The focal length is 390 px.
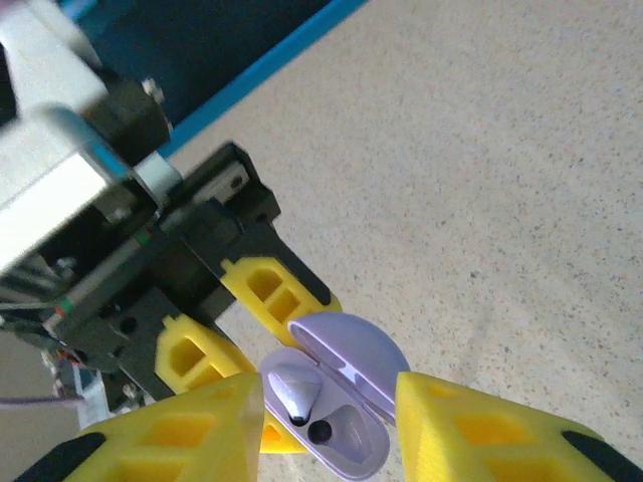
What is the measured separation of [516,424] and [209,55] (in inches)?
27.91

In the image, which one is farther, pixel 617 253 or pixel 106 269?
pixel 617 253

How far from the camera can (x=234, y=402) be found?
0.074 metres

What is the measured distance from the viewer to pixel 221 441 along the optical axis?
61mm

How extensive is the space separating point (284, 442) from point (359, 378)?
0.035 meters

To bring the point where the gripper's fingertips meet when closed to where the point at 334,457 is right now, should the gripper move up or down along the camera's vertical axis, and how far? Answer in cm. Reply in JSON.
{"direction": "down", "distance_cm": 2.8}

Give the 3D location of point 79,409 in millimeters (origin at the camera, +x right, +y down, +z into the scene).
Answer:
(-294, 199, 470)

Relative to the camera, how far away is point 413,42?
543 millimetres

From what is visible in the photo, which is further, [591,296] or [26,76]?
[591,296]

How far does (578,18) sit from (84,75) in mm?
554

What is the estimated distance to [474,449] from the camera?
5.8cm

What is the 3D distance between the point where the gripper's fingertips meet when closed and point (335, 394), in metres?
0.030

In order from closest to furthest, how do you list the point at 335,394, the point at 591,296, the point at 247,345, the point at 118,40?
1. the point at 335,394
2. the point at 591,296
3. the point at 247,345
4. the point at 118,40

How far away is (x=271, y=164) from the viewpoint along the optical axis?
53.9cm

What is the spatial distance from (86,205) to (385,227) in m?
0.363

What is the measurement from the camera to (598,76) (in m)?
0.411

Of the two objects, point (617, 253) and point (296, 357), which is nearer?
point (296, 357)

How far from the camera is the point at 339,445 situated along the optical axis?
11.8 cm

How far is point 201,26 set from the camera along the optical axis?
611 mm

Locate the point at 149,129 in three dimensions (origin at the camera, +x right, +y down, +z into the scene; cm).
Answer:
(-4.5, -3.0, 10.1)

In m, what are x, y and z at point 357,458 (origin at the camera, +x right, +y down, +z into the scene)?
(0.010, 0.063, 0.116)

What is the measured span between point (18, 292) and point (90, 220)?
25mm

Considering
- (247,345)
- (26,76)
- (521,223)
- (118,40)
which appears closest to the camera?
(26,76)

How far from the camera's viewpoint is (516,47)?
0.469 m

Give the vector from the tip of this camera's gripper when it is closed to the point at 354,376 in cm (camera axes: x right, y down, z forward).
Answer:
(0.8, 0.5, 2.5)

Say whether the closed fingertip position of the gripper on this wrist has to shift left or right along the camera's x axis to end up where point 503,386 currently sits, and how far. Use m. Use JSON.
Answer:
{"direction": "right", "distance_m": 0.145}

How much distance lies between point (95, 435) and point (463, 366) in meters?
0.321
